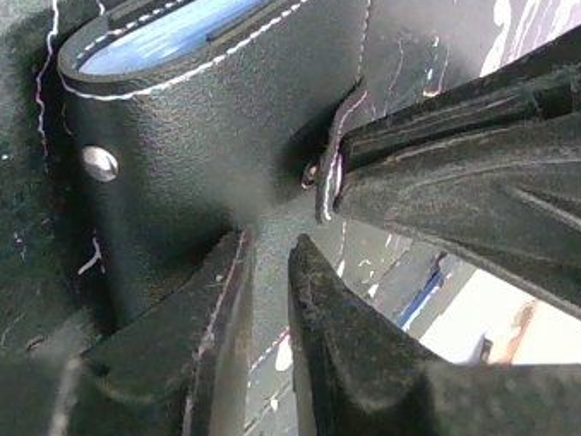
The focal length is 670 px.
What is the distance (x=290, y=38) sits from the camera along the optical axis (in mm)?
121

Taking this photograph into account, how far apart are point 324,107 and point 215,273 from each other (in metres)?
0.05

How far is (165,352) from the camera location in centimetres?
8.3

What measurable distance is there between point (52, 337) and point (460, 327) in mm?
468

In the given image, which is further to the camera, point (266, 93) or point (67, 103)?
point (266, 93)

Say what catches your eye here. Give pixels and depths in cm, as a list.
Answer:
- card holder (211, 114): 11.5 cm
- credit cards (194, 19): 11.3 cm

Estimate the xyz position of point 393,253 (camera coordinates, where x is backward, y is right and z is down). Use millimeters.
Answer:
(-310, 47, 16)

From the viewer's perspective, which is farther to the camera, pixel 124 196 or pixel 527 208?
pixel 527 208

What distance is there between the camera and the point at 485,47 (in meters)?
0.28

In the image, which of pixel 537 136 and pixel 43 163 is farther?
pixel 537 136

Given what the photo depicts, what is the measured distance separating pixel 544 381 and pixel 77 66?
0.09 m

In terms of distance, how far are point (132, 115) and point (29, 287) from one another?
44mm

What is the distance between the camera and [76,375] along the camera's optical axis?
4.0 cm

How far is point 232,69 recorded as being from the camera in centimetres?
11.2

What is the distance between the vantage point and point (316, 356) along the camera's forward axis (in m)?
0.09

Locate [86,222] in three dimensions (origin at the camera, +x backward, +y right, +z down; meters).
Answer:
(-0.129, -0.039, 0.001)

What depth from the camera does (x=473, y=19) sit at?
0.842ft

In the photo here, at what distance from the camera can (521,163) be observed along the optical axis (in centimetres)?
13.3
